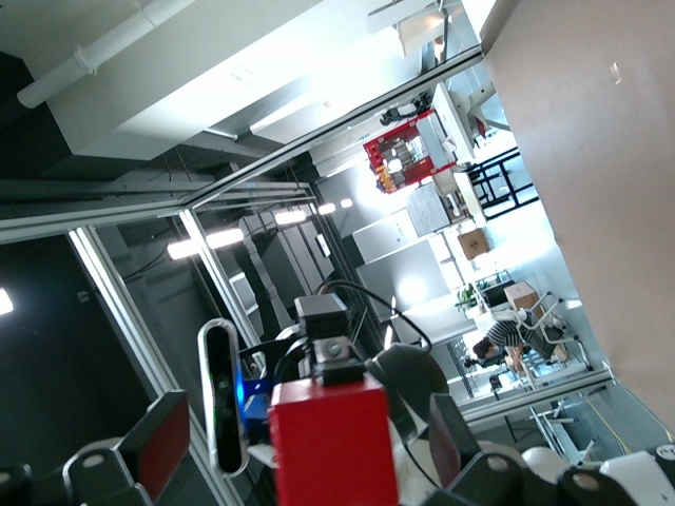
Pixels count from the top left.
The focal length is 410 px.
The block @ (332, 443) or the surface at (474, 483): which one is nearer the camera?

surface at (474, 483)

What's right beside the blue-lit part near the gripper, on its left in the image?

a rounded white-rimmed bar with a dark face

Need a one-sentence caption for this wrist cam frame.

A tilted view past a gripper and a red block-shaped part into a lab where someone in a striped top is sitting.

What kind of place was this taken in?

an indoor lab or workshop

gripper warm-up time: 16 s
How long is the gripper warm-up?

16 s

